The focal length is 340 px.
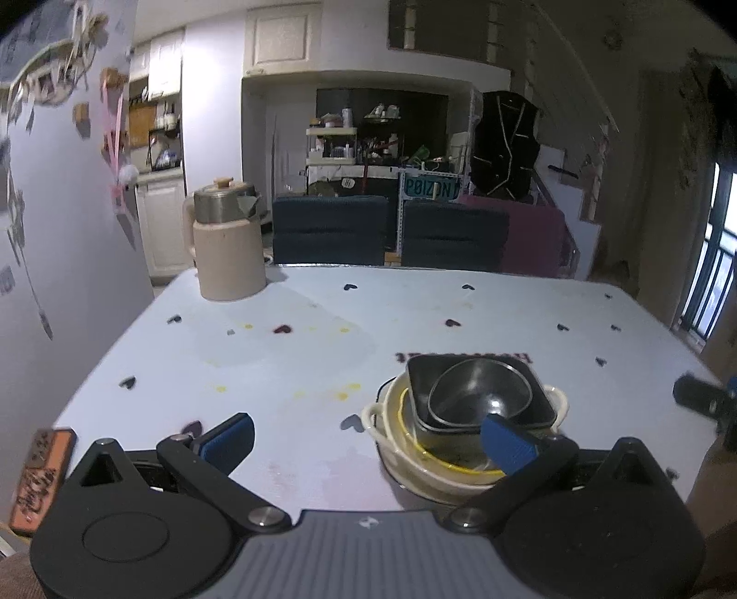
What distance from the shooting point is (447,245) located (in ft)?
3.654

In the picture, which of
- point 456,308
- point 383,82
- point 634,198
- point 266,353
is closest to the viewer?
point 266,353

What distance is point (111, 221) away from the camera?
0.872m

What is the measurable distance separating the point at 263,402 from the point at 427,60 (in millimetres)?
2112

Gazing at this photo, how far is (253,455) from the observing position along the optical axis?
341mm

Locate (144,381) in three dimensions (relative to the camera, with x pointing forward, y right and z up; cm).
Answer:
(41.8, -32.2, -6.6)

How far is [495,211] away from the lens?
1063mm

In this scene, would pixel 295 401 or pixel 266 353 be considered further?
pixel 266 353

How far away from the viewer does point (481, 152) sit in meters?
1.835

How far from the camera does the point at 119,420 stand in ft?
1.147

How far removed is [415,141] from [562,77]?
119.3 centimetres

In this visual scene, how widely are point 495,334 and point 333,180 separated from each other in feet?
6.153

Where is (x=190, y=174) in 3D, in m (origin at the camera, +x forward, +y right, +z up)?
(1.924, -1.207, 1.091)

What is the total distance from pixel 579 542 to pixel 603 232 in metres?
3.277

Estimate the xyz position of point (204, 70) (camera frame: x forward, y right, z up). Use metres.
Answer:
(1.527, -1.053, 1.704)

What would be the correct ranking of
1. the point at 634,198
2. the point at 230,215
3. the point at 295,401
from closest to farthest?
1. the point at 295,401
2. the point at 230,215
3. the point at 634,198

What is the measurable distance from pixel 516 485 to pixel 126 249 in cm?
133.9

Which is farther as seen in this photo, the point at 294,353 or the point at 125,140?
the point at 125,140

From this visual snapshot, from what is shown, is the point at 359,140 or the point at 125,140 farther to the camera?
the point at 359,140

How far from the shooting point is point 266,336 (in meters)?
0.533

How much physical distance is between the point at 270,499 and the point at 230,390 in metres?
0.175

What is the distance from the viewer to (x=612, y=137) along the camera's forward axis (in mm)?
1697

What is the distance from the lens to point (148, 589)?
1.34 inches
